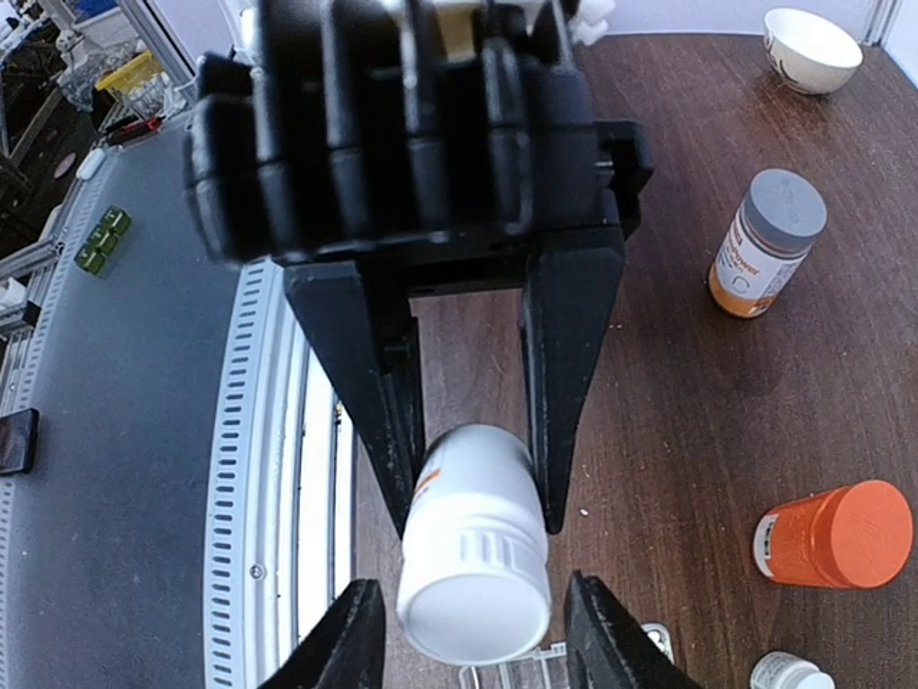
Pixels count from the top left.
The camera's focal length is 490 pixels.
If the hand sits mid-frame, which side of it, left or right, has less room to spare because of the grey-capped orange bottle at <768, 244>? right
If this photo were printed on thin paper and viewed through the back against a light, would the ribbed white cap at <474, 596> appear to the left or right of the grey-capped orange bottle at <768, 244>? right
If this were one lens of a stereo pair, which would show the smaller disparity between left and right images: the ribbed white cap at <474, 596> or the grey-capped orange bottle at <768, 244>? the grey-capped orange bottle
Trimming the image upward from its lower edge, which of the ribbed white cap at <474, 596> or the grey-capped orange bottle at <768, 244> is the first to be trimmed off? the ribbed white cap
